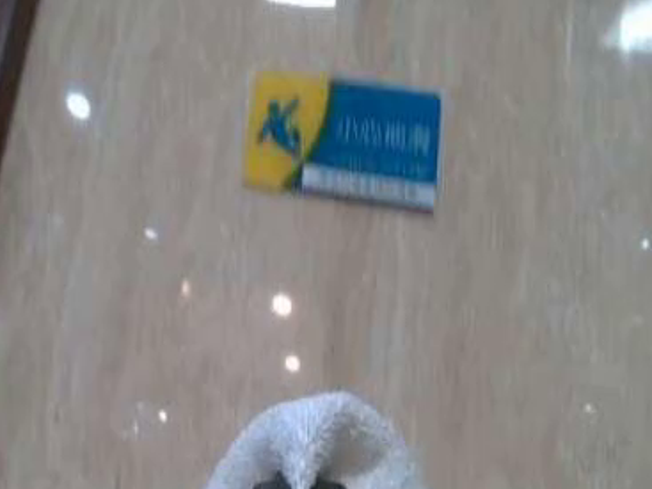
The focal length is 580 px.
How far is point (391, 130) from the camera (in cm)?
34.5
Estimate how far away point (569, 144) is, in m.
0.339
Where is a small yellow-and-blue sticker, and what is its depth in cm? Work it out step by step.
Pixel: (327, 137)
Edges: (249, 126), (437, 151)
Apparent span = √((437 - 249)² + (151 - 126)²) = 190 px
True span ≈ 11.3 cm
Distance from the camera = focal length · true span / apparent span = 580 · 11.3 / 190 = 34.5 cm
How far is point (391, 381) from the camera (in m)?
0.318
